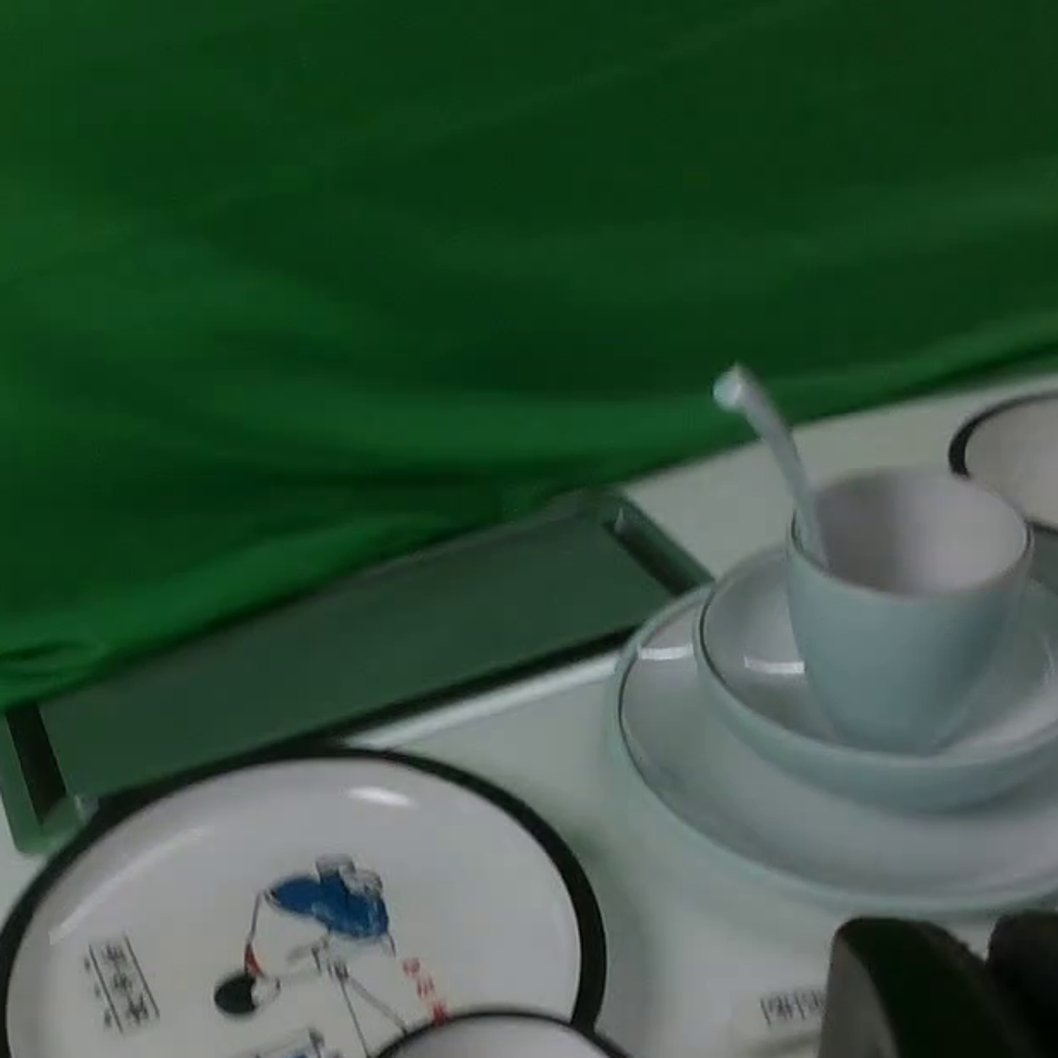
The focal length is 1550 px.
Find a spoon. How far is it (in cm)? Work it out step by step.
Location: (738, 393)
Endpoints: (727, 372), (818, 524)
Size in pixels = √((818 - 727)² + (524 - 372)²) = 177 px
Real size ≈ 5.8 cm
Depth = focal length × real size / size in pixels = 1550 × 5.8 / 177 = 50.8 cm
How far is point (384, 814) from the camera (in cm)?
52.1
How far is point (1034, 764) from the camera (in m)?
0.475
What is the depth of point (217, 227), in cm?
57.3
